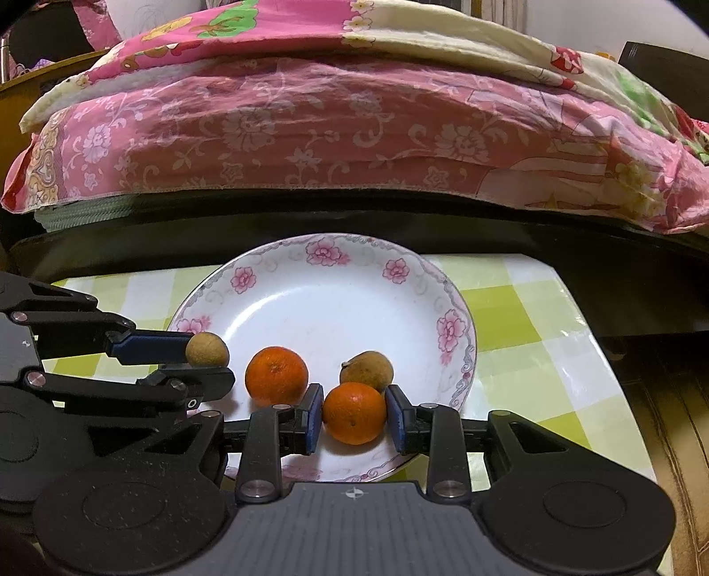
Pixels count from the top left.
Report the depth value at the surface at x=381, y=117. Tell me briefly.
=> Estimated at 8.2 inches.
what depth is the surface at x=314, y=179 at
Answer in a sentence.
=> It's 9.4 inches away.
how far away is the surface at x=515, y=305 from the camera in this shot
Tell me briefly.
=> Close to 8.9 inches.
